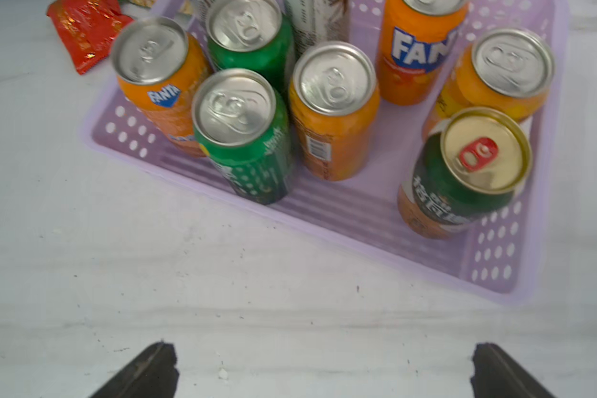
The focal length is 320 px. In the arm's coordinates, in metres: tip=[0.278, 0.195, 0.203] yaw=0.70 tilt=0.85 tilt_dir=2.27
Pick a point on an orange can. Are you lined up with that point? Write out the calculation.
Orange can: at (159, 62)
Going straight down, the gripper lands at: (328, 332)
Error right in the image ≈ -0.118 m
Error up in the image ≈ 0.165 m
Image right, in the arm's axes = (cos(yaw), sin(yaw)) = (cos(0.70), sin(0.70)) = (0.765, 0.644)
Image up, in the arm's axes = (-sin(yaw), cos(yaw)) = (-0.644, 0.765)
Move = error right × image right + error up × image up = -0.118 × (0.765, 0.644) + 0.165 × (-0.644, 0.765) = (-0.197, 0.050) m
Target = tip + move = (0.278, 0.195) + (-0.197, 0.050) = (0.081, 0.245) m
Distance to move = √((-0.197)² + 0.050²) = 0.203 m
Lined up (within 0.02 m)? 0.203 ≥ 0.02, so no
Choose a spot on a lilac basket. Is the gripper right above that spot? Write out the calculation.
Lilac basket: at (487, 262)
Going straight down, the gripper lands at: (328, 332)
Error right in the image ≈ 0.126 m
Error up in the image ≈ 0.050 m
Image right, in the arm's axes = (cos(yaw), sin(yaw)) = (cos(0.70), sin(0.70)) = (0.765, 0.644)
Image up, in the arm's axes = (-sin(yaw), cos(yaw)) = (-0.644, 0.765)
Move = error right × image right + error up × image up = 0.126 × (0.765, 0.644) + 0.050 × (-0.644, 0.765) = (0.064, 0.119) m
Target = tip + move = (0.278, 0.195) + (0.064, 0.119) = (0.342, 0.314) m
Distance to move = √(0.064² + 0.119²) = 0.135 m
Lined up (within 0.02 m)? 0.135 ≥ 0.02, so no
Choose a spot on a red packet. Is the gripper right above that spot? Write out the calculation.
Red packet: at (86, 16)
Going straight down, the gripper lands at: (328, 332)
Error right in the image ≈ -0.278 m
Error up in the image ≈ 0.308 m
Image right, in the arm's axes = (cos(yaw), sin(yaw)) = (cos(0.70), sin(0.70)) = (0.765, 0.644)
Image up, in the arm's axes = (-sin(yaw), cos(yaw)) = (-0.644, 0.765)
Move = error right × image right + error up × image up = -0.278 × (0.765, 0.644) + 0.308 × (-0.644, 0.765) = (-0.411, 0.057) m
Target = tip + move = (0.278, 0.195) + (-0.411, 0.057) = (-0.133, 0.252) m
Distance to move = √((-0.411)² + 0.057²) = 0.415 m
Lined up (within 0.02 m)? 0.415 ≥ 0.02, so no
